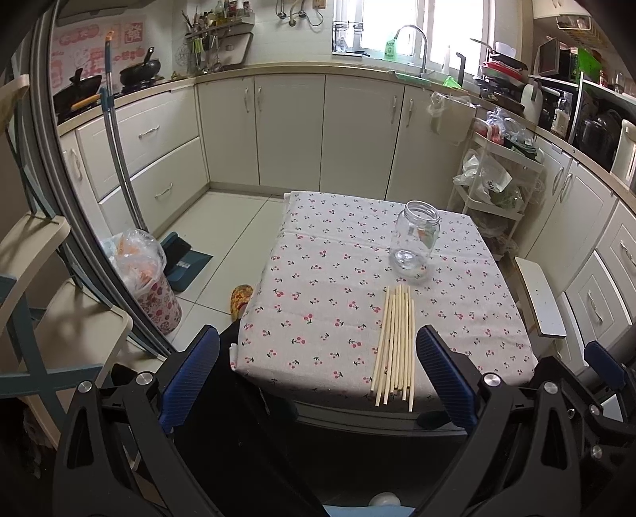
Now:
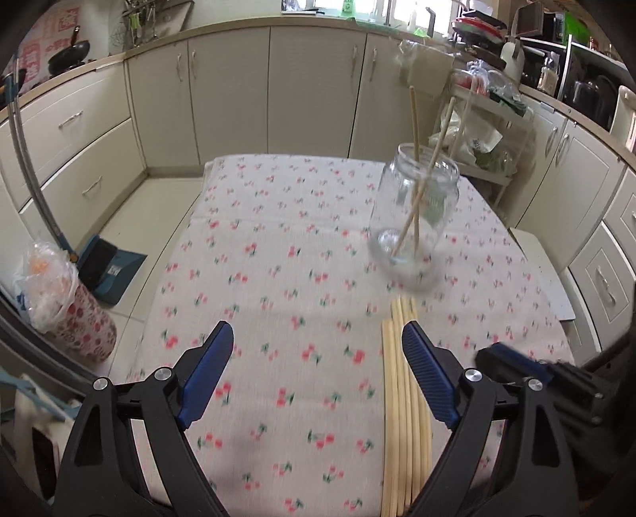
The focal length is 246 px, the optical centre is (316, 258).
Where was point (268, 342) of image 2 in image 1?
[332, 298]
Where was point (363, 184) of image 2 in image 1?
[391, 220]
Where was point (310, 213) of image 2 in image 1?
[357, 236]
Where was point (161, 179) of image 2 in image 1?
[222, 193]
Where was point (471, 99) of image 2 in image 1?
[487, 146]
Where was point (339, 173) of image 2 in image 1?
[376, 211]
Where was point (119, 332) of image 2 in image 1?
[184, 313]
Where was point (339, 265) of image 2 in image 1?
[371, 266]
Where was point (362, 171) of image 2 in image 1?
[392, 210]
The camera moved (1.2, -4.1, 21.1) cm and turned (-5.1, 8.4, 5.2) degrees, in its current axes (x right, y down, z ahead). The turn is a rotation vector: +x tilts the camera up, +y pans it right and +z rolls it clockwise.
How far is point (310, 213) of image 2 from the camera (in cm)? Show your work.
In image 1: (357, 236)
Lens distortion: small
With the camera's turn undone = (357, 236) rotated by (5.1, -8.4, -5.2) degrees = (318, 212)
Parallax in x = 318 - 310 = 8 px, too small to triangulate
Estimated depth: about 31.6 cm
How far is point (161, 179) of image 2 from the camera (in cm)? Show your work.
In image 1: (222, 193)
Lens distortion: too large to triangulate
Estimated depth: about 112.3 cm
